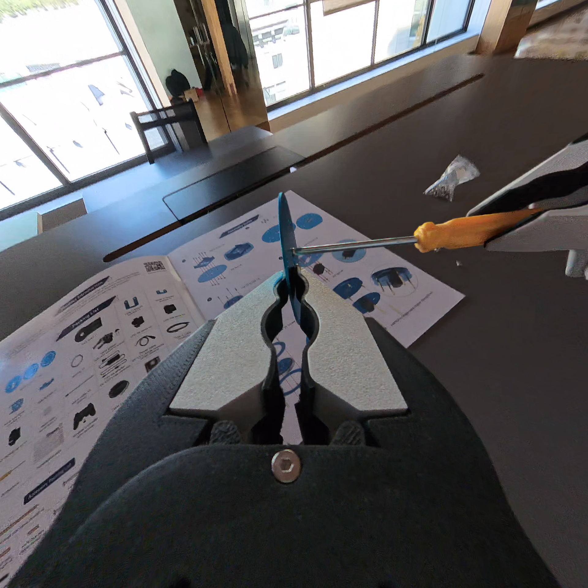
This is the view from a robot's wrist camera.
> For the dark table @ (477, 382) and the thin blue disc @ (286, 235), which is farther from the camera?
the dark table
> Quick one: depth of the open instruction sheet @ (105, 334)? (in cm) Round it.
25 cm
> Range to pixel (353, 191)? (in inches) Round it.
15 in
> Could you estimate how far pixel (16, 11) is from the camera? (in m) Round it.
1.90 m
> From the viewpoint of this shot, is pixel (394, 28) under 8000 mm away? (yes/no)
yes
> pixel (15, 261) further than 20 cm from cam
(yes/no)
yes
